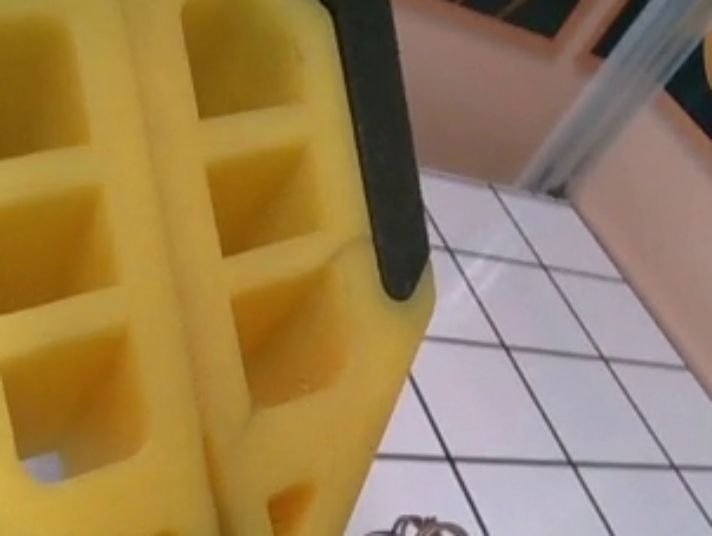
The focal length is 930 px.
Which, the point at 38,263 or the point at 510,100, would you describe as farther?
the point at 510,100

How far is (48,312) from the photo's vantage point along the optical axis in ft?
0.22

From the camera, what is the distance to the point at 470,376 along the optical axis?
0.61 metres

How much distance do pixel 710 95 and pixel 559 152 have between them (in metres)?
0.14

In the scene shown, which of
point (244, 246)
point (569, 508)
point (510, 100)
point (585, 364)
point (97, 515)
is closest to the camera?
point (97, 515)

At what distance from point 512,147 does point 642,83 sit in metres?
0.12

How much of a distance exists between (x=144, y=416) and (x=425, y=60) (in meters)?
0.78

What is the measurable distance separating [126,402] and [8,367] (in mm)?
11

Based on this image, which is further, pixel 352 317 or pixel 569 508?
pixel 569 508

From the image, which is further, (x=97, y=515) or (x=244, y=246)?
(x=244, y=246)

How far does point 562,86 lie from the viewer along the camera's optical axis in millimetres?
910

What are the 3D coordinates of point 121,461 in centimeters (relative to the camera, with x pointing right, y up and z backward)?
(-2.0, -1.6, -7.6)

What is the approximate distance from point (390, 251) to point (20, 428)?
36 mm

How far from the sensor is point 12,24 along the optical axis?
69 millimetres

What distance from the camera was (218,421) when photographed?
0.07 m

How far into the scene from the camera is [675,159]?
0.88 meters

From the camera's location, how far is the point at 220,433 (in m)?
0.07

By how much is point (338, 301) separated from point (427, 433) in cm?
47.9

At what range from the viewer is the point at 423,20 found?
0.80 metres

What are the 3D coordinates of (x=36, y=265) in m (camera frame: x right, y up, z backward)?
(-0.027, 0.000, -0.076)

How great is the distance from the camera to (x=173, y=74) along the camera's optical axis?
75 millimetres

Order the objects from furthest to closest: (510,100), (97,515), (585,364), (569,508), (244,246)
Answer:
(510,100)
(585,364)
(569,508)
(244,246)
(97,515)

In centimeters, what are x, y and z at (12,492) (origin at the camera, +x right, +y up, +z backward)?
(-2.5, -1.6, -6.4)
